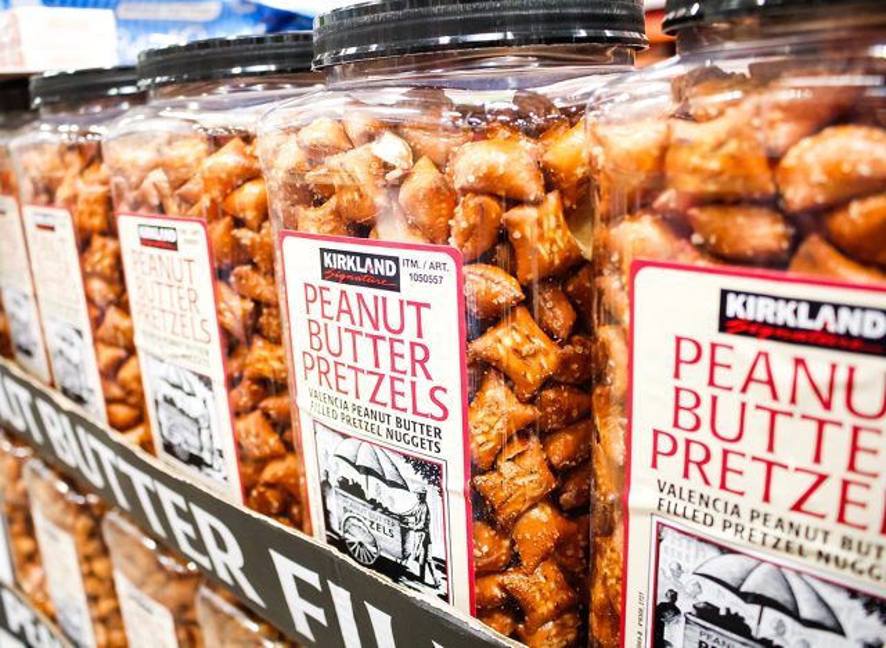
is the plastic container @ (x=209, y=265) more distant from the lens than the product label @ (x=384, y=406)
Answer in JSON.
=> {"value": true}
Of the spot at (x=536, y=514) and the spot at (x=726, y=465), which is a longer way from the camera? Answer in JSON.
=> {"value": "spot at (x=536, y=514)"}
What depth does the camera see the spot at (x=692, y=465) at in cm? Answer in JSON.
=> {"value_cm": 43.7}
